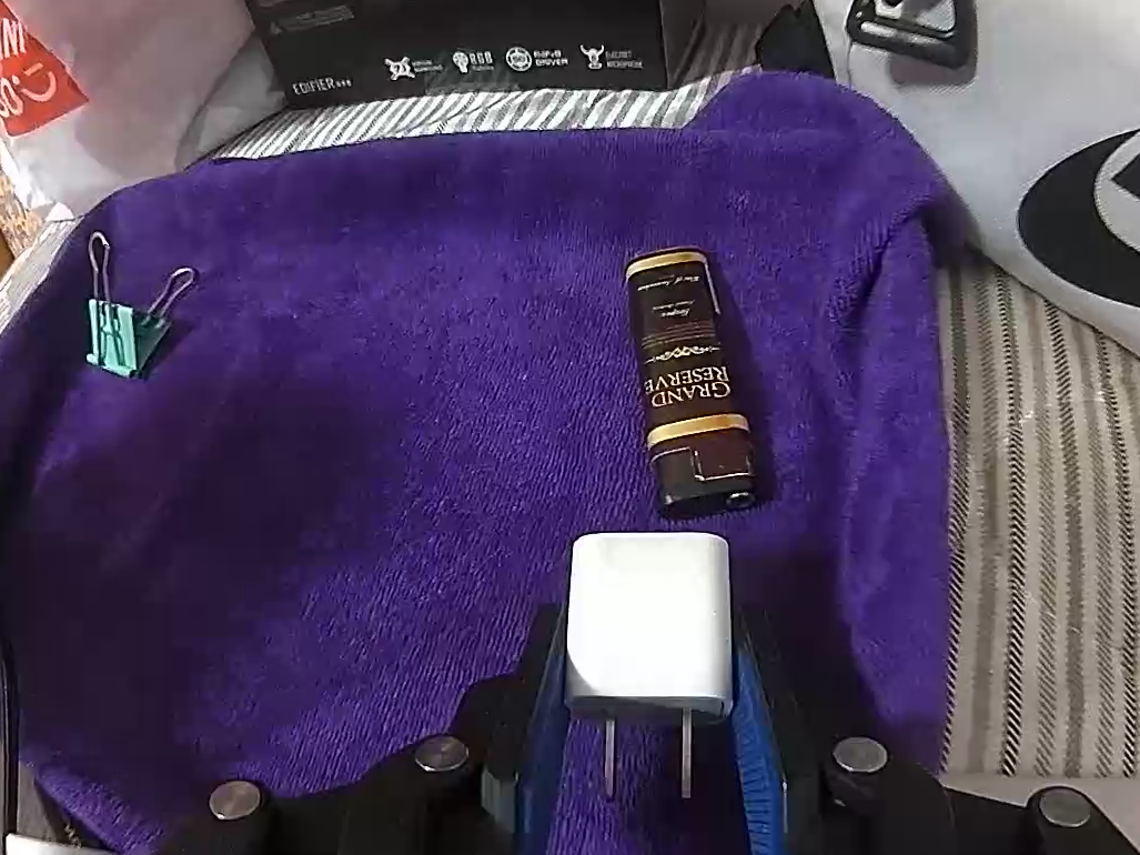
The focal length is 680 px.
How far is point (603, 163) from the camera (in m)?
0.185
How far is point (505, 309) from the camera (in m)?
0.193
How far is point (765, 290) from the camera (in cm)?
17.7
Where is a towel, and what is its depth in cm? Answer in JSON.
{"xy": [258, 560], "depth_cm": 15.7}
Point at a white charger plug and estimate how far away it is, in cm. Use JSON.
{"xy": [646, 635], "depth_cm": 10.6}
